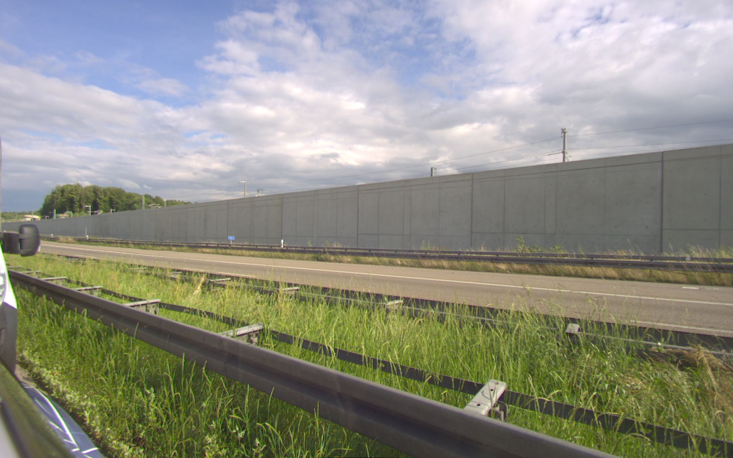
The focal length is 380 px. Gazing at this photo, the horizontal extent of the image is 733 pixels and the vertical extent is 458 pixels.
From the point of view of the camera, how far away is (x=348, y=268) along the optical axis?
64.6ft

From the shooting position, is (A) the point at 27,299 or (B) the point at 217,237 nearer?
(A) the point at 27,299

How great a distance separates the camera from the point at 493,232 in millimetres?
24453

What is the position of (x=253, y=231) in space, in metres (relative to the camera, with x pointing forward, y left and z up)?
(41.25, 11.65, -0.36)

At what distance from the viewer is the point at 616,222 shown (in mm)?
20253

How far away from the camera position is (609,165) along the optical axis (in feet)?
67.3

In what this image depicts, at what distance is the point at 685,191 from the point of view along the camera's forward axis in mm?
18474

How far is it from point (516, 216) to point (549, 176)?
2.96 m

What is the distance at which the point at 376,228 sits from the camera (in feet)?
100

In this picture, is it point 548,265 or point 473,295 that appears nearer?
point 473,295

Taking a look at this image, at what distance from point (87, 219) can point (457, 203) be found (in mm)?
81888

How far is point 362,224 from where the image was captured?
31.4m

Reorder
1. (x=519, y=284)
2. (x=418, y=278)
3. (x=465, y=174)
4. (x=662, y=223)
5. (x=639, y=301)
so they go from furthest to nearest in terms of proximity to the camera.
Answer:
1. (x=465, y=174)
2. (x=662, y=223)
3. (x=418, y=278)
4. (x=519, y=284)
5. (x=639, y=301)

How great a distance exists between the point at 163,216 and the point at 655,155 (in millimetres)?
56843

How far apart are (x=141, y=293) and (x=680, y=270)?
17142mm

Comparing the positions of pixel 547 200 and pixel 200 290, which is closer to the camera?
pixel 200 290

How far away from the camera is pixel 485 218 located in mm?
24815

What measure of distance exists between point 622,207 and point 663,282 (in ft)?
24.7

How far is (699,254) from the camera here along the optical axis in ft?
50.1

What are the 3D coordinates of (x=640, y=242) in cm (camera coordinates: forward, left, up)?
(1959, -1439, -76)

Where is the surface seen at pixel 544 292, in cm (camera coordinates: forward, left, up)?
(1103, -533, -182)

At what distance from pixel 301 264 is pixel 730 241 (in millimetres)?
21353

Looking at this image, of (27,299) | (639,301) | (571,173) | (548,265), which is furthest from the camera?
(571,173)
